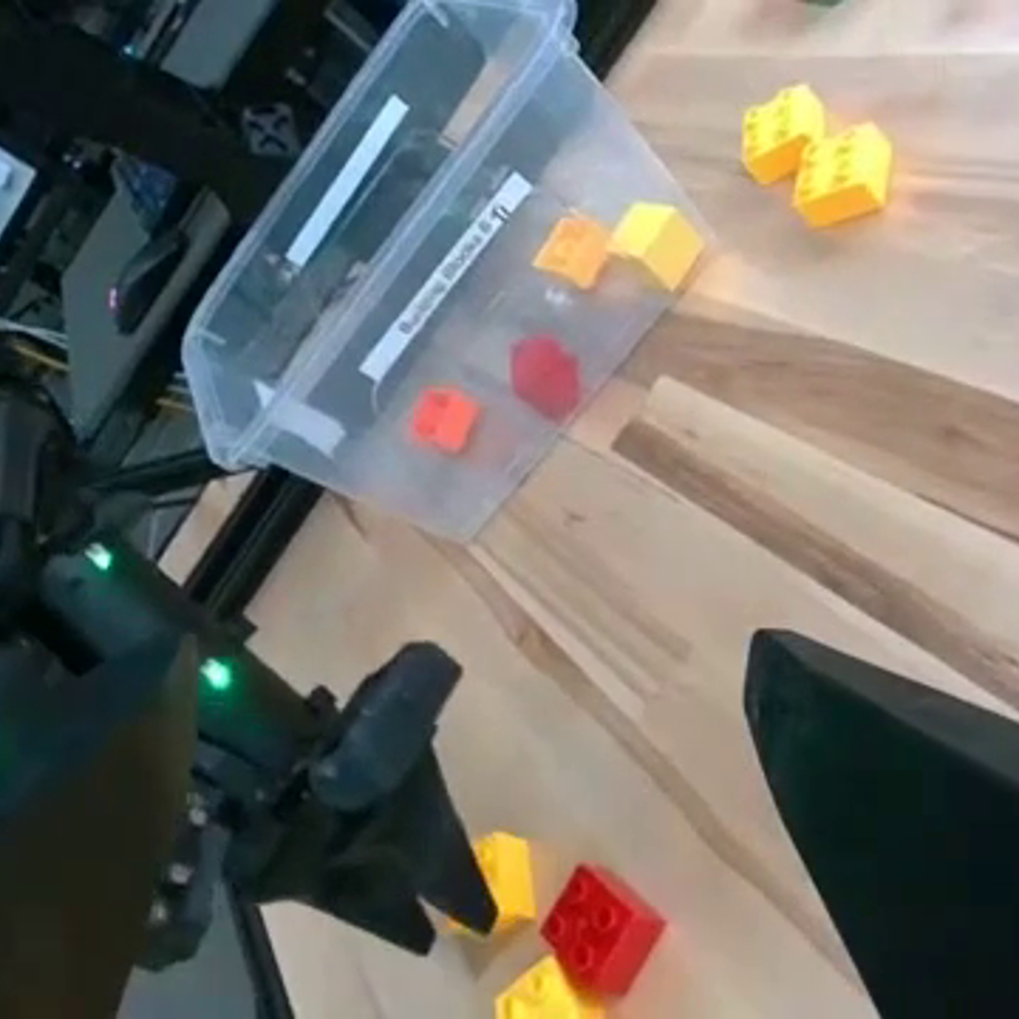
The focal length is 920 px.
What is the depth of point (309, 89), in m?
0.965
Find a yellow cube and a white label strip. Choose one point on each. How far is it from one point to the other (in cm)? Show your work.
Yellow cube: pixel (842, 185), depth ≈ 38.5 cm
White label strip: pixel (513, 188), depth ≈ 39.6 cm
Gap in the image plane ≈ 13.7 cm
Depth gap = 39.6 - 38.5 = 1.1 cm
Distance = √(gap in the image plane² + depth gap²) = √(13.7² + 1.1²) = 13.7 cm
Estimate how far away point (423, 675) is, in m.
0.294
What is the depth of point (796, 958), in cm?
28.8
